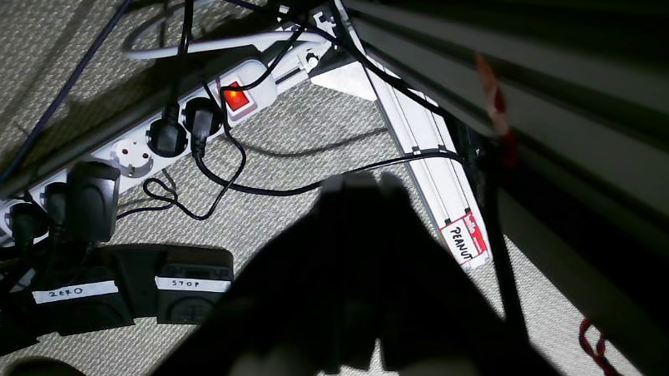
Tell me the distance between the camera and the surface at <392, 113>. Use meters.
around 0.510 m
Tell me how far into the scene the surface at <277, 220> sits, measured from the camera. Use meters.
around 0.572 m
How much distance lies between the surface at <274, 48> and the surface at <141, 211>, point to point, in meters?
around 0.254 m
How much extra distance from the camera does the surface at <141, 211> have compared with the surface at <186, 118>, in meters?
around 0.103 m
